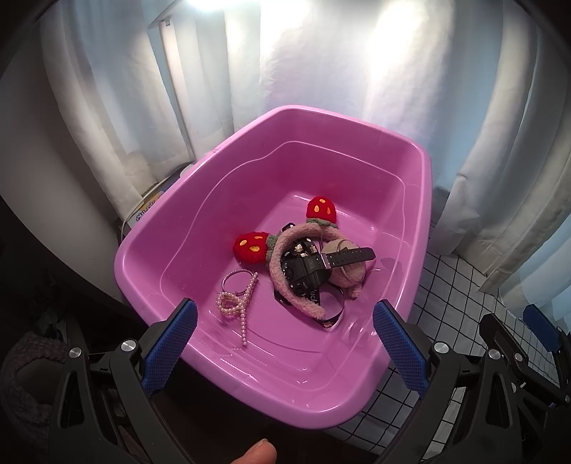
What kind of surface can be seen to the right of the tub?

It is a white surface with a grid of black lines.

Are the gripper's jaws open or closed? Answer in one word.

Open

dist the point seen at 234,302 to pixel 101,199? Reply in plain English.

Straight-line distance, the point seen at 234,302 to pixel 101,199: 16.6 in.

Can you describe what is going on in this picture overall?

A pair of black gripper jaws with blue pads reaches toward a pink plastic tub holding a small pile of accessories, including a fuzzy pink headband with red strawberry shapes, a black strap with a buckle and a string of pearl-like beads. Pale, sheer curtains hang behind the tub, and part of a gripper and a fingertip show at the edges.

